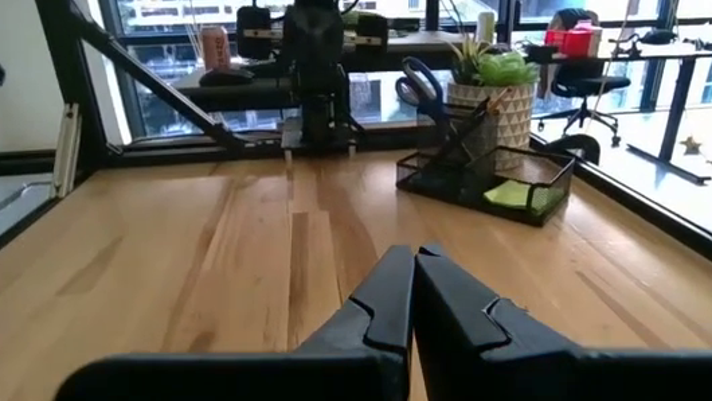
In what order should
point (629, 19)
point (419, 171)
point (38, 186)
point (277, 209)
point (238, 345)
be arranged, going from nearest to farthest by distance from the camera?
point (238, 345)
point (277, 209)
point (419, 171)
point (38, 186)
point (629, 19)

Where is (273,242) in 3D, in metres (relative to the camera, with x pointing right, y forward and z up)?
(-0.089, 0.482, -0.046)

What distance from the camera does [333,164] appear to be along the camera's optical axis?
700mm

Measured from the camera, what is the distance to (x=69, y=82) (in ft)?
2.178

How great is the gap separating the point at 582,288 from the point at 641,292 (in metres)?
0.050

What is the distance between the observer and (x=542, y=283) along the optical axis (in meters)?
0.396

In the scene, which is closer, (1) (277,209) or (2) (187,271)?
(2) (187,271)

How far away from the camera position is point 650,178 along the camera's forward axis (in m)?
2.693

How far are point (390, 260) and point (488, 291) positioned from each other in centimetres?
2.3

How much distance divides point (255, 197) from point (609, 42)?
250.8 centimetres

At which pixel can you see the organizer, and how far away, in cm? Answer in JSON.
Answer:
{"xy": [464, 179], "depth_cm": 57.3}

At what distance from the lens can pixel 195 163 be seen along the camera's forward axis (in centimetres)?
72.9

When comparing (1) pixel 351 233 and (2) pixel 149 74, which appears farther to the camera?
(2) pixel 149 74

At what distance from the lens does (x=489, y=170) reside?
58.1 cm

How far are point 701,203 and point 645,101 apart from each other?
5.903ft

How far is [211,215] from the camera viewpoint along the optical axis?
54.7 centimetres

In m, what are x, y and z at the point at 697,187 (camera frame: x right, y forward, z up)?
(2.048, 2.513, 0.076)

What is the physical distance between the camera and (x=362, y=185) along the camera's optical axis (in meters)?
0.621
